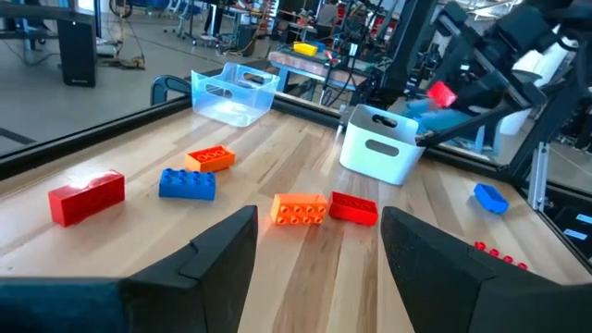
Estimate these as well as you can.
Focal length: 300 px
To grasp the red block located at (x=91, y=194), the jaws have to slide left.
Measured against the claw, the blue block located at (x=183, y=184) lies left.
The orange block located at (x=297, y=208) is located 25.1 cm from the end effector's fingertips.
The gripper's remaining advance to be level with the blue block located at (x=183, y=184) is 22.8 cm.
